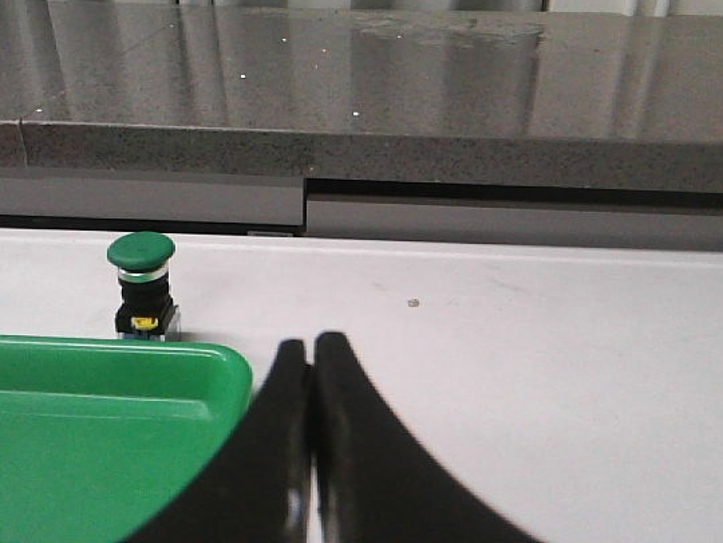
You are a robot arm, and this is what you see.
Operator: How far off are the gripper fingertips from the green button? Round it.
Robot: approx. 0.28 m
